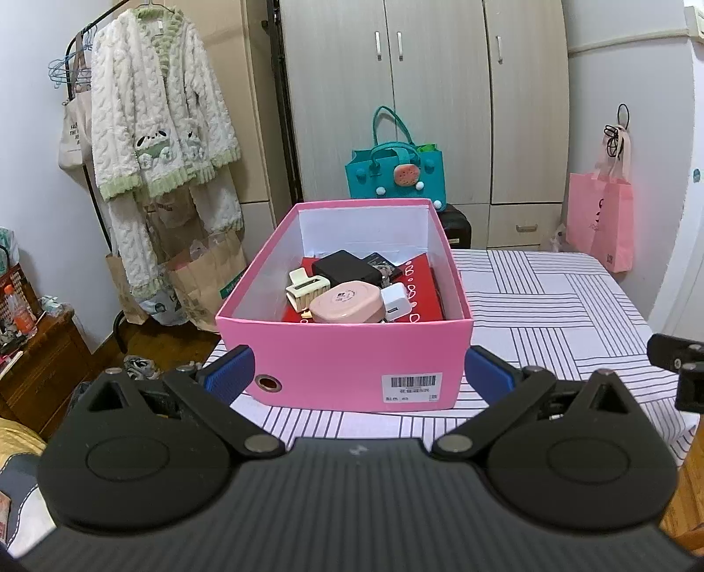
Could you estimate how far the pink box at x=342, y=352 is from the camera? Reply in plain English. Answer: I'd say 9.8 inches.
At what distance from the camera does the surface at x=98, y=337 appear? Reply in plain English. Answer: About 47.3 inches from the camera.
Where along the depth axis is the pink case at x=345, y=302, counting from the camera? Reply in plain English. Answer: 13.6 inches.
